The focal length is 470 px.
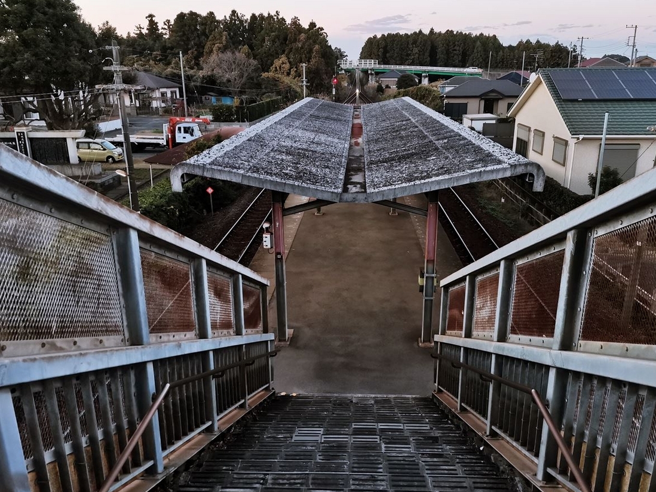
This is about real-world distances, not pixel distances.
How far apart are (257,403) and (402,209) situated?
14.1ft

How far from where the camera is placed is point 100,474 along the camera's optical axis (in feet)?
7.23

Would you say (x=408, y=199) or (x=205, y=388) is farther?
(x=408, y=199)

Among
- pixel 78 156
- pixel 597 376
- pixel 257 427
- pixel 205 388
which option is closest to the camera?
pixel 597 376

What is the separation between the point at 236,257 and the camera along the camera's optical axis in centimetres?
1216

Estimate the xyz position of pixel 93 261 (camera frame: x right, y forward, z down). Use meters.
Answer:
(-1.08, 2.21, 0.07)

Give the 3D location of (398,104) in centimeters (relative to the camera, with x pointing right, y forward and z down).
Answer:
(283, 1886, -569)

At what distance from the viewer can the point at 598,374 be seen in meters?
2.06

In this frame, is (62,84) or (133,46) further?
(133,46)

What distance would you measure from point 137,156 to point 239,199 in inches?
411

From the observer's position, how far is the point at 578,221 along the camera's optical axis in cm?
217

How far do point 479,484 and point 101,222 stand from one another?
8.65 feet

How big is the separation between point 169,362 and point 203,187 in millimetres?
13818

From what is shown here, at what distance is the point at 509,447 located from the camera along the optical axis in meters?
3.27

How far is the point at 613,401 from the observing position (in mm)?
2035

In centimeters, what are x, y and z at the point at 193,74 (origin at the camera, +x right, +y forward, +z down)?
(-1371, 4827, -1752)

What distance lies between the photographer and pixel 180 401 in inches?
124

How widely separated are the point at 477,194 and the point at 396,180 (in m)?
13.2

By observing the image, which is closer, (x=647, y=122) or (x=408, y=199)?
(x=647, y=122)

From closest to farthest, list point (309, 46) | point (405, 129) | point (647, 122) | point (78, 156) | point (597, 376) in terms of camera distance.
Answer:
point (597, 376) → point (405, 129) → point (647, 122) → point (78, 156) → point (309, 46)

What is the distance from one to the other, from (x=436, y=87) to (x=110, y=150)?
32.7 m

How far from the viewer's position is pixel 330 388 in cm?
725

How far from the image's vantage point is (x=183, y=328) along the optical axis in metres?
3.25
